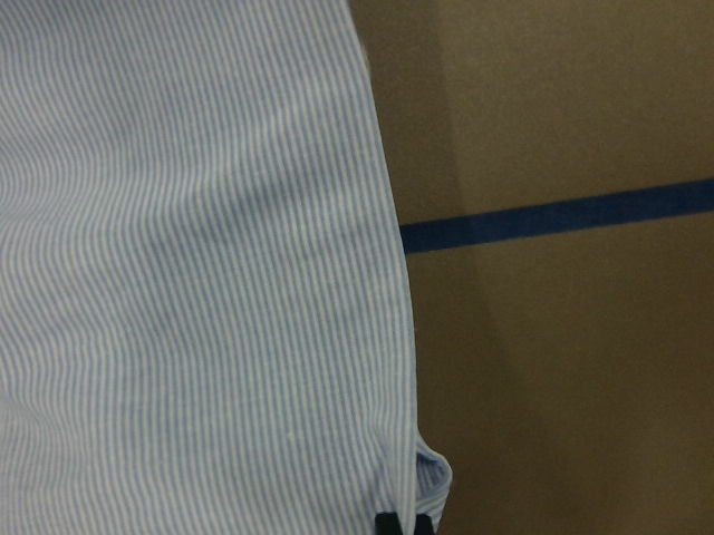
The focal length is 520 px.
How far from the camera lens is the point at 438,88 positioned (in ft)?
0.560

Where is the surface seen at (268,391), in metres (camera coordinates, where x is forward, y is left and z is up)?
(0.170, 0.030, -0.042)

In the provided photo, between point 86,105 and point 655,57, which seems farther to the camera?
point 86,105

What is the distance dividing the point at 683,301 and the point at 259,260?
0.136 metres

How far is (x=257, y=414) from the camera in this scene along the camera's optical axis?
169mm

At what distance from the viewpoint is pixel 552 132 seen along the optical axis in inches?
6.54

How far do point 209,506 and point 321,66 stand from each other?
146mm

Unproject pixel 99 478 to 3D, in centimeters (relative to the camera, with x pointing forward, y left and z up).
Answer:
(17.3, 8.7, -7.2)

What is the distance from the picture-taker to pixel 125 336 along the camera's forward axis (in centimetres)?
17.3

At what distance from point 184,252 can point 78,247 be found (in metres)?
0.036

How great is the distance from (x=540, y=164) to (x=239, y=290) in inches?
4.21

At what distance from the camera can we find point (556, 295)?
16.8 cm

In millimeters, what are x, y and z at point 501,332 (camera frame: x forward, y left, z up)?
(171, -47, -22)

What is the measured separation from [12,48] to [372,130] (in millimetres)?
136

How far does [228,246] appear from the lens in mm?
170

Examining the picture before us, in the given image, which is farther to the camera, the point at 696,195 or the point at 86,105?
the point at 86,105

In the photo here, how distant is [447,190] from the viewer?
171 mm

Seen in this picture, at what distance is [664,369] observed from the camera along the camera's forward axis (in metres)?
0.164

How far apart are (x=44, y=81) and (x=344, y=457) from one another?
0.551 ft

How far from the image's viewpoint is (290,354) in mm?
171
